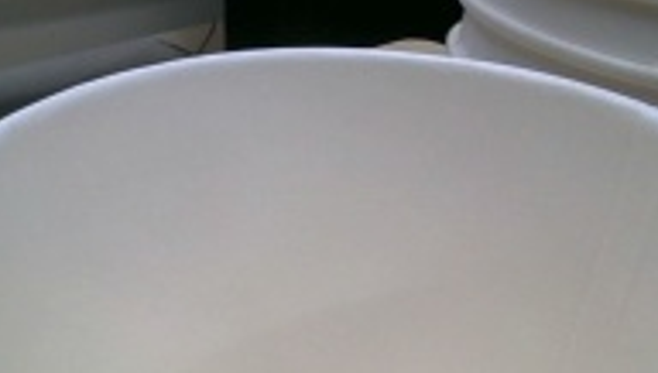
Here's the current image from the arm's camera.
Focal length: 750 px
the point at (440, 309) depth	11.1 cm.
the point at (131, 241) depth	9.2 cm.
the point at (440, 159) depth	10.4 cm.
the point at (347, 152) depth	10.3 cm.
the point at (255, 142) depth	9.8 cm.
the point at (604, 152) depth	9.7 cm.
